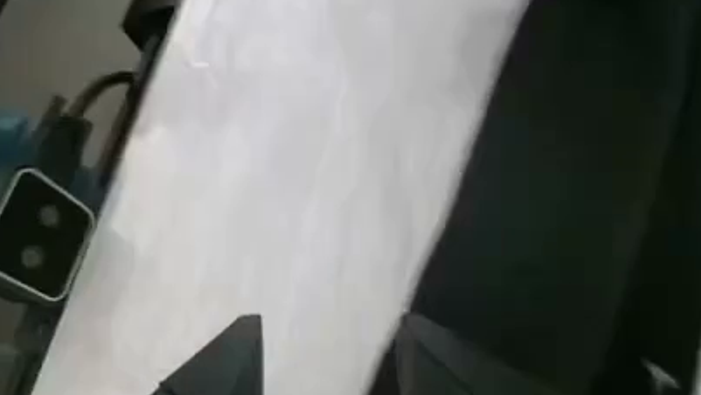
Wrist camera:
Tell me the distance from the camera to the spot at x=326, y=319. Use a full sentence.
The spot at x=326, y=319 appears at a camera distance of 0.20 meters.
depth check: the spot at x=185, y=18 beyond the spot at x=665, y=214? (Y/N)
Y
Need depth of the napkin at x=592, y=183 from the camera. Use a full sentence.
Along the camera's viewing axis, the napkin at x=592, y=183 is 0.19 meters out.
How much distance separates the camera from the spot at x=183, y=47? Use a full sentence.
The distance between the lens and the spot at x=183, y=47 is 0.28 meters.
